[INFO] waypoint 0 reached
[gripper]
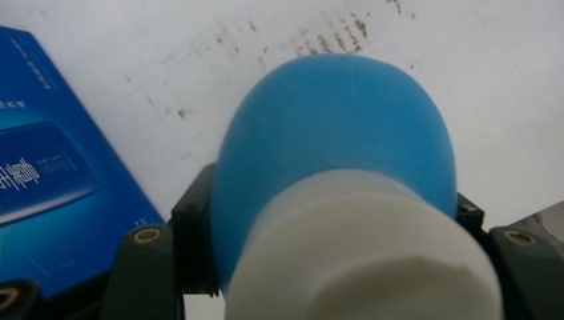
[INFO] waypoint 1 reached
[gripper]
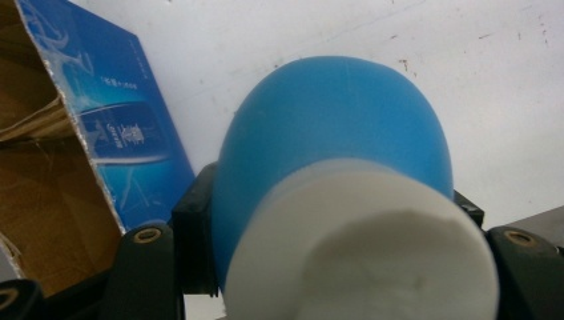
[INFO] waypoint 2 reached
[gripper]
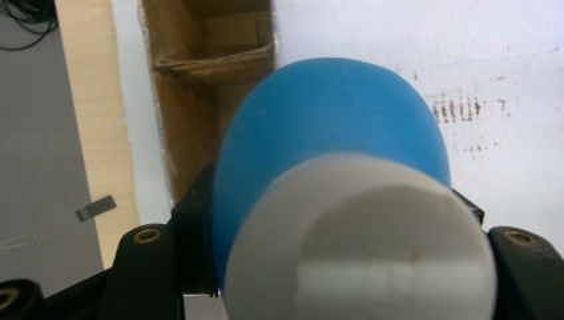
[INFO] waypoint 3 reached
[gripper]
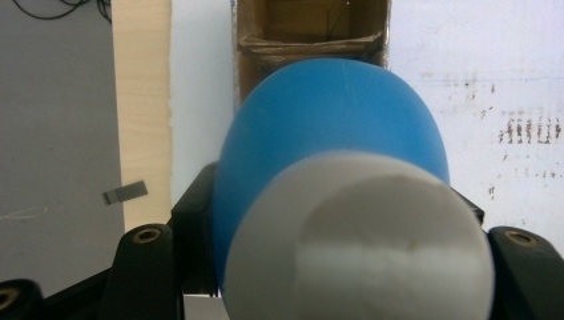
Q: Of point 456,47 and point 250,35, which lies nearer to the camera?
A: Point 250,35
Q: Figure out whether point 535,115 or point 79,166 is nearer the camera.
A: Point 535,115
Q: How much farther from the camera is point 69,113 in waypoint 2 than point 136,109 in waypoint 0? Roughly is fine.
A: 0.78m
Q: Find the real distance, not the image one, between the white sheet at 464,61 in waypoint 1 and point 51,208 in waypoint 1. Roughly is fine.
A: Approx. 0.47m
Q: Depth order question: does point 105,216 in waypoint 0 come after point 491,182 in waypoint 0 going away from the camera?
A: No
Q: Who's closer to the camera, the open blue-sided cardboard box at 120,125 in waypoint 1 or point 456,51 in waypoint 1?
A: The open blue-sided cardboard box at 120,125 in waypoint 1
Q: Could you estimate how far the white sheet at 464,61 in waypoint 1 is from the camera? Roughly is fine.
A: Approx. 0.35m
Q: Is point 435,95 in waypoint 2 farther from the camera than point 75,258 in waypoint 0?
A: Yes
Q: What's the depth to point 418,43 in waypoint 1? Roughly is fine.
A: Approx. 0.34m
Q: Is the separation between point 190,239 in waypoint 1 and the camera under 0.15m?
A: Yes
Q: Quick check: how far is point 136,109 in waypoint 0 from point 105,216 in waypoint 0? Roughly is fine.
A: Approx. 0.10m
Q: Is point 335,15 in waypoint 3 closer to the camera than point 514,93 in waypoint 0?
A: No
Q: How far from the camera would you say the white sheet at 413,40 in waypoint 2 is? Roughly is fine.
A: Approx. 0.38m
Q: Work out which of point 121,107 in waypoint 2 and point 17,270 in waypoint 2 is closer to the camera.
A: Point 121,107 in waypoint 2
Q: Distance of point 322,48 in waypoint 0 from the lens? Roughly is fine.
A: Approx. 0.26m
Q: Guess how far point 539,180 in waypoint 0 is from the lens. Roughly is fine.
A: Approx. 0.28m
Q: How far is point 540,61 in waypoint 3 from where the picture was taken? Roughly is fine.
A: Approx. 0.34m
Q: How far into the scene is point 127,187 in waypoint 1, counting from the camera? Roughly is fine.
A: Approx. 0.23m
